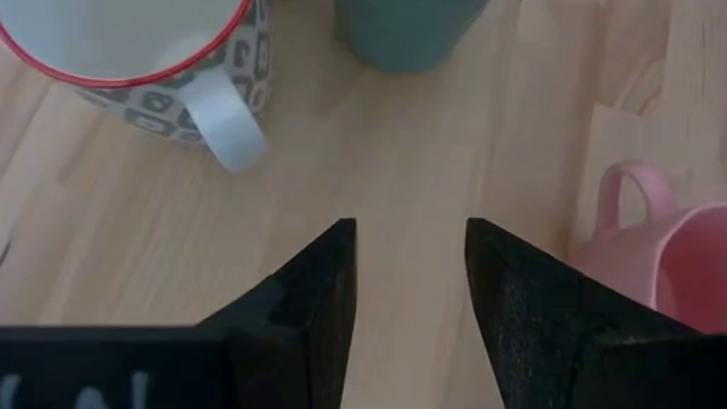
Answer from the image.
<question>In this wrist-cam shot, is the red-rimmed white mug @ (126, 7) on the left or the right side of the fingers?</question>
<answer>Left.</answer>
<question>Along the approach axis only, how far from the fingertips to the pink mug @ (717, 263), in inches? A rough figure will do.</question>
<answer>Something like 4 in.</answer>
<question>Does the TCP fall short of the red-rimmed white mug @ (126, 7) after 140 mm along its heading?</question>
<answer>Nope</answer>
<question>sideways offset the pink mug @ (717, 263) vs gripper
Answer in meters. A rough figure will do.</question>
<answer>That's 0.17 m to the right.</answer>
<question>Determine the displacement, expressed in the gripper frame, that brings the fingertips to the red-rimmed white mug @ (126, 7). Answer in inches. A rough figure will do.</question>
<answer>The gripper should go 5 in to the left, 2 in up and 4 in forward.</answer>
